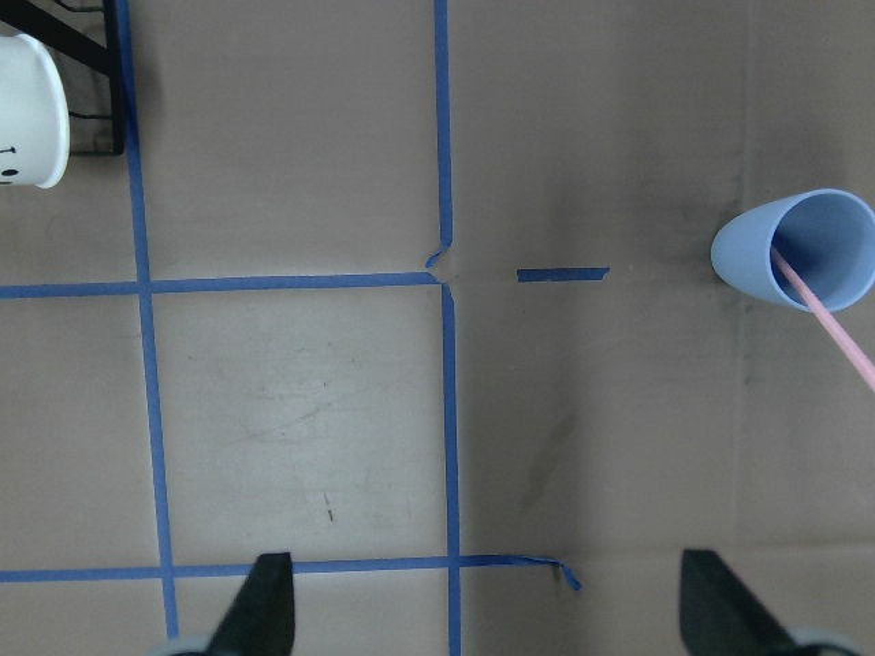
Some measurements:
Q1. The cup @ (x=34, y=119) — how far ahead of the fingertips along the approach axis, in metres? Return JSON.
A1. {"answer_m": 0.225}

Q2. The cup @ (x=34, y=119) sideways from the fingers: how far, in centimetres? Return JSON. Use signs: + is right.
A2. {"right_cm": -25.0}

